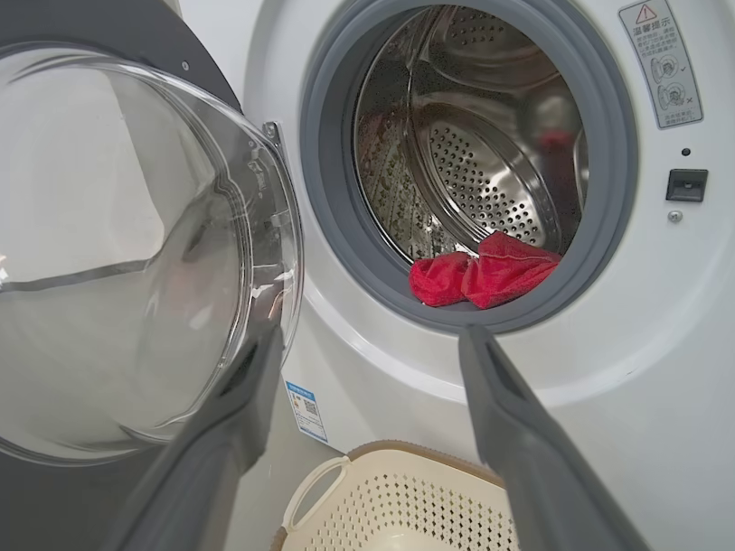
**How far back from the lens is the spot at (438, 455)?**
The range from the camera to the spot at (438, 455) is 519 mm.

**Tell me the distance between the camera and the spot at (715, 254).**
The spot at (715, 254) has a depth from the camera of 301 mm.

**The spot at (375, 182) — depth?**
The depth at the spot at (375, 182) is 696 mm.

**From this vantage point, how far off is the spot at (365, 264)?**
The camera is separated from the spot at (365, 264) by 519 mm.

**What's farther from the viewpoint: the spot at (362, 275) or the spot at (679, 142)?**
Comparing how far the spot at (362, 275) and the spot at (679, 142) are from the camera, the farther is the spot at (362, 275).

